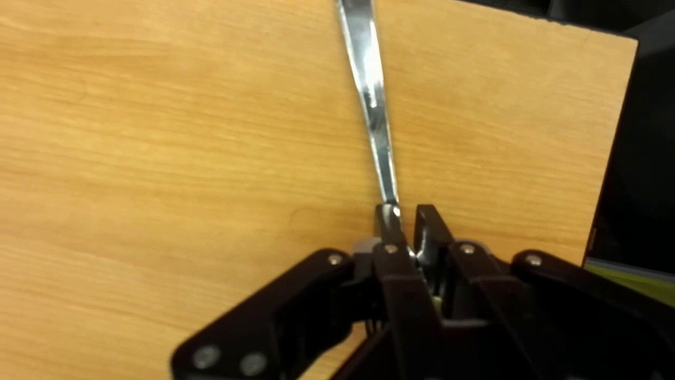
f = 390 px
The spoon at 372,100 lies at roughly 7 in from the camera.
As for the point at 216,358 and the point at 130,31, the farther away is the point at 130,31.
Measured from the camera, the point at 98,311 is 7 in away.
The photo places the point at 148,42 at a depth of 7 in.
